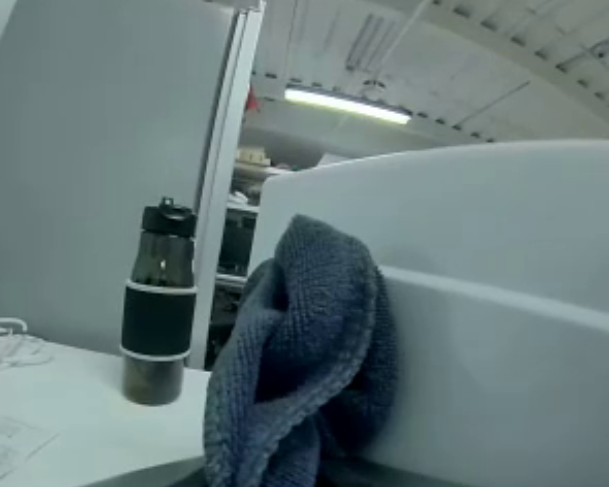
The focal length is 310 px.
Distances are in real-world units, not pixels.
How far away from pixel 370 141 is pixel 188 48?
3.415 meters

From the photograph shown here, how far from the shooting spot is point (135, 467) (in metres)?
0.213

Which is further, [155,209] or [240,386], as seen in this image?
[155,209]

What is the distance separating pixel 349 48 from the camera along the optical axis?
2.642 metres

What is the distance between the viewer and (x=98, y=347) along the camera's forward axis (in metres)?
0.497

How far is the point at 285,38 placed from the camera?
2.621 m

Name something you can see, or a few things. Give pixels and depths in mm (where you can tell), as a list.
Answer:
- white microwave wall (595, 347)
- cloth (298, 386): 83 mm

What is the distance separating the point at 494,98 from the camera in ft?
9.233

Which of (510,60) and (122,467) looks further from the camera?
(510,60)

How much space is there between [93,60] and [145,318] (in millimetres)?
537

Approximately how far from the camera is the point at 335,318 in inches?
3.65

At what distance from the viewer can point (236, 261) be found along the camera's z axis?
9.363 feet

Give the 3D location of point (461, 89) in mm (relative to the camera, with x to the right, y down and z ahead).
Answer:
(1518, -1516, 2856)

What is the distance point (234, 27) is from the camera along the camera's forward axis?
1.977 feet

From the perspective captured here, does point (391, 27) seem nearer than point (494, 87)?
Yes

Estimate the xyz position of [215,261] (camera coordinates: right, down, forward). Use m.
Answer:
(-0.168, 0.031, 0.576)

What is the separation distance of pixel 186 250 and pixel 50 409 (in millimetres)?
256
